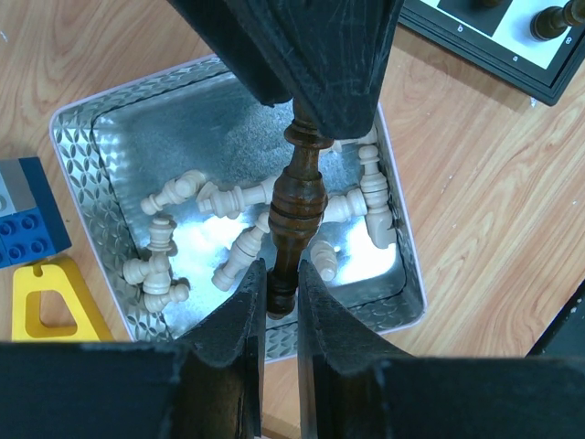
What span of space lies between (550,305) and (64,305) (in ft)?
1.13

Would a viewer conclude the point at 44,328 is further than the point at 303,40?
Yes

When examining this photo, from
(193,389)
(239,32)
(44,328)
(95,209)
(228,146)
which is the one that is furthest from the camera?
(44,328)

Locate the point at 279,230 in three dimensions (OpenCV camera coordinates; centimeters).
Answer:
(-0.4, 0.3, 12.7)

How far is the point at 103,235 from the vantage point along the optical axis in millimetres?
233

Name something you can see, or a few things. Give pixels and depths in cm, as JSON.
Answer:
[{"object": "metal tin", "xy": [70, 137], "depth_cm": 22.3}]

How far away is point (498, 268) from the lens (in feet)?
0.88

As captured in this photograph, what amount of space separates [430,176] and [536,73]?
80 mm

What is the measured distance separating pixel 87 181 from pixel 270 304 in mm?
154

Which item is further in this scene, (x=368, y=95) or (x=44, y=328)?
(x=44, y=328)

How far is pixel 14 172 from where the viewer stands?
0.23 meters

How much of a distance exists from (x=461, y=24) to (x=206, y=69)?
14.4 centimetres

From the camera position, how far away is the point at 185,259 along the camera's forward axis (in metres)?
0.27

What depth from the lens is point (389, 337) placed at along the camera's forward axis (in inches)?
11.01

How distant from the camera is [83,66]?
0.808 feet

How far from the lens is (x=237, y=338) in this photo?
0.08 metres

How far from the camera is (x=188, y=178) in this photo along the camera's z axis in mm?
238

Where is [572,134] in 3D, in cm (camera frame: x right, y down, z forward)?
(17.7, -5.3, 25.0)
